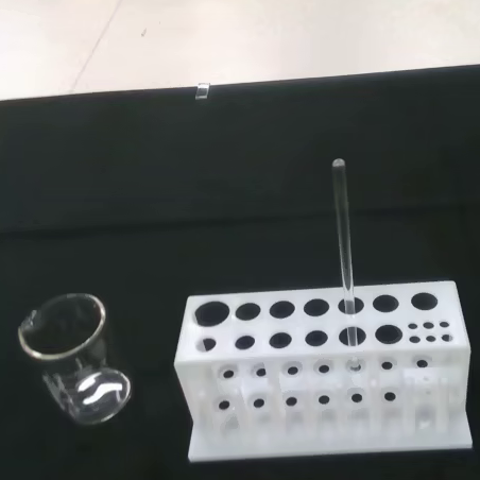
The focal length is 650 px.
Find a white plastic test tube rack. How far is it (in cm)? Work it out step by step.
Location: (323, 378)
Endpoints: (177, 373), (469, 358)
Size in the image = sqrt((469 - 177)**2 + (373 - 358)**2) = 292 px
True size ~ 22.8 cm
Distance from the camera = focal length * true size / size in the image = 650 * 22.8 / 292 = 50.8 cm
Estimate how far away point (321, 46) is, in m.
2.437
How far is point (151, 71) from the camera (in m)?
2.387
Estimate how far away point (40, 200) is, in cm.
82.8
